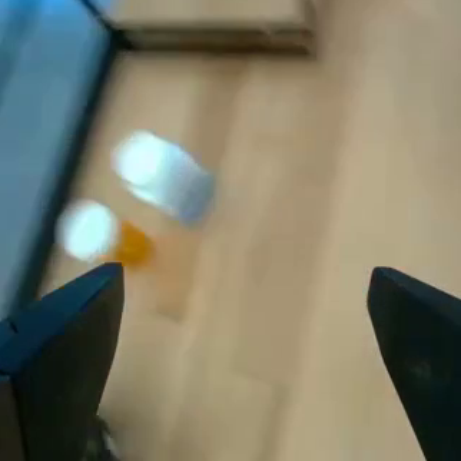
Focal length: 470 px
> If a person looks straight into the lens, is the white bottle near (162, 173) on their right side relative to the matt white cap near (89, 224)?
no
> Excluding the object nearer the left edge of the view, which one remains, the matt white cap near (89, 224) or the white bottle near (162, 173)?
the white bottle
